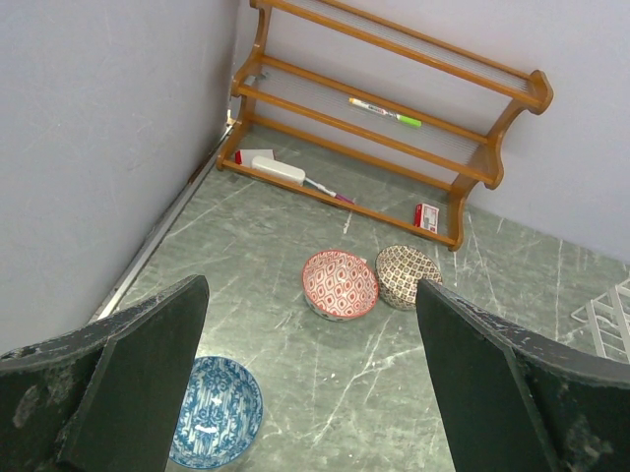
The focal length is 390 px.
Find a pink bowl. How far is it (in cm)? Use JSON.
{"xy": [340, 283], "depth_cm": 62.2}
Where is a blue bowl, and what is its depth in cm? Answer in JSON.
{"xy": [217, 413], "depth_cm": 46.1}
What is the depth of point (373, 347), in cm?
58.4
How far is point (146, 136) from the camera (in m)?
0.499
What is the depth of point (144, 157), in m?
0.514
